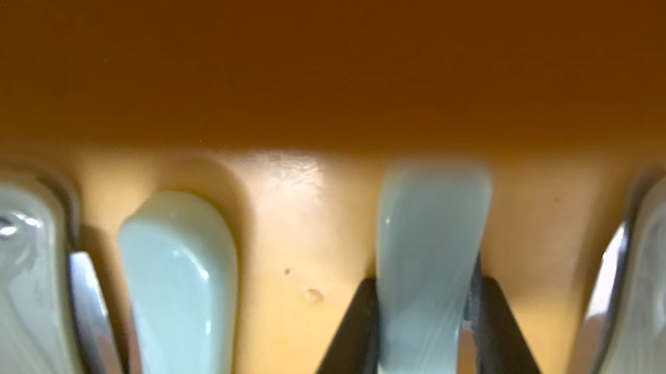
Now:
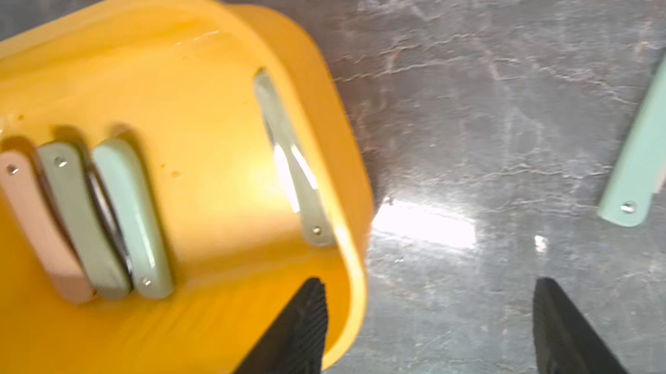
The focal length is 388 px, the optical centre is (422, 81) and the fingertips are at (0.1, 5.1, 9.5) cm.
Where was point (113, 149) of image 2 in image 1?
[182, 230]
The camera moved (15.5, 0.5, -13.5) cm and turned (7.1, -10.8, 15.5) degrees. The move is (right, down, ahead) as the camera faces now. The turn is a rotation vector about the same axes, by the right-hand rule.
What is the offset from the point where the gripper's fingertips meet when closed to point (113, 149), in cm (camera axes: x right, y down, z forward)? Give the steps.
Same point in image 1: (182, 230)
Lens distortion: small
With the camera's turn undone = (182, 230) rotated by (-7.1, 10.8, -15.5) degrees = (313, 322)
Parallax in x = 313 - 113 = 200 px
Pixels from centre = 313 - 422 = -109 px
Depth = (focal length × move right - pixels from centre × move ahead) / parallax = (388 × 15.5 - (-109) × (-13.5)) / 200 = (6014 - 1471.5) / 200 = 4542.5 / 200 = 22.7 cm
Right of the camera ≈ -18.2 cm
Down from the camera ≈ 3.7 cm
From the fingertips = (right, down, depth) - fingertips = (-18.2, 3.7, 22.7) - (0.1, 5.1, 9.5) = (-18.3, -1.4, 13.2) cm
Would closing now pinch that exact spot? no
